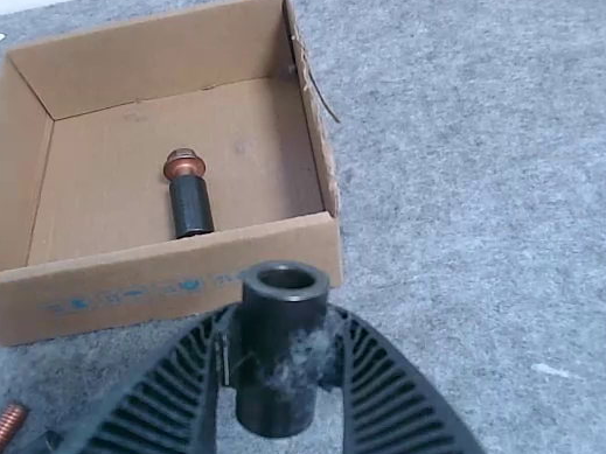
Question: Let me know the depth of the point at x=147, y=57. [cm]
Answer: 29.2 centimetres, roughly.

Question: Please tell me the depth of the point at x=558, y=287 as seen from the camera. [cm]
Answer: The depth is 21.6 centimetres.

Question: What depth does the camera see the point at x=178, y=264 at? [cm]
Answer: Somewhere near 19.6 centimetres.

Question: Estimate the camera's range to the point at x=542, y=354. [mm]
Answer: Its depth is about 202 millimetres.

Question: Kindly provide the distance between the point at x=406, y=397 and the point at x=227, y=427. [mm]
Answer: Just about 129 millimetres.

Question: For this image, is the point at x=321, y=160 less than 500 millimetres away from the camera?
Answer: yes

